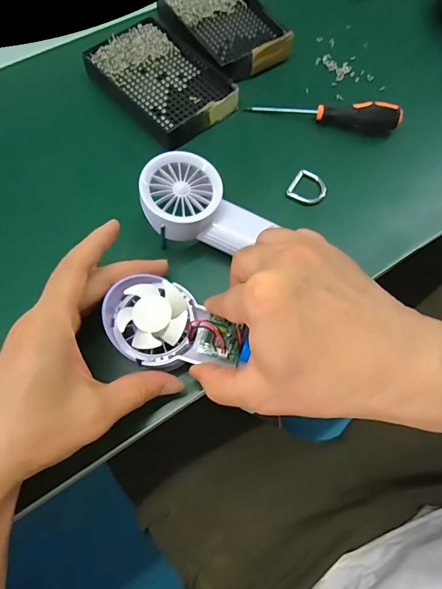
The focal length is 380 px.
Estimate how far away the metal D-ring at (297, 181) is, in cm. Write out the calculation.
Endpoints: (292, 180), (323, 199)
Actual size ≈ 3.3 cm
Size in pixels = √((323 - 292)² + (199 - 180)²) = 36 px
Distance = focal length · actual size / size in pixels = 380 · 3.3 / 36 = 34.8 cm
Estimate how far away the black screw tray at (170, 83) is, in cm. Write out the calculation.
Endpoints: (113, 35), (211, 126)
Actual size ≈ 13.3 cm
Size in pixels = √((211 - 113)² + (126 - 35)²) = 134 px
Distance = focal length · actual size / size in pixels = 380 · 13.3 / 134 = 37.7 cm
